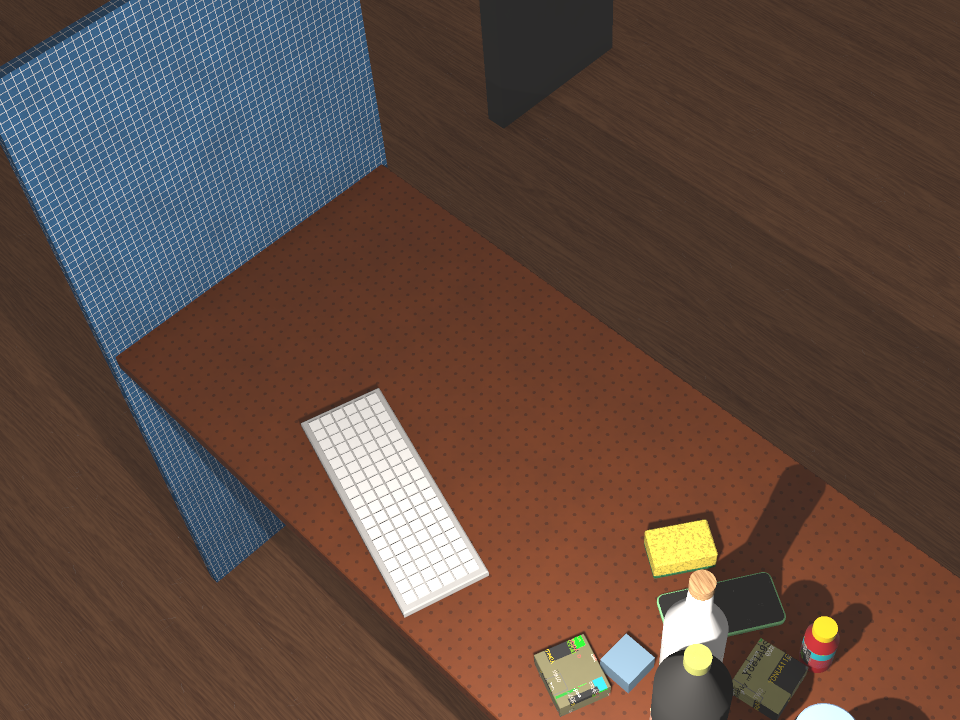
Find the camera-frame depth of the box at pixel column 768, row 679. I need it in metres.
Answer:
1.69
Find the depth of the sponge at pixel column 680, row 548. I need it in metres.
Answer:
1.80
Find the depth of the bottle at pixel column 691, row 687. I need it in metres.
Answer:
1.43
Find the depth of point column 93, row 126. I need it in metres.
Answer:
1.81
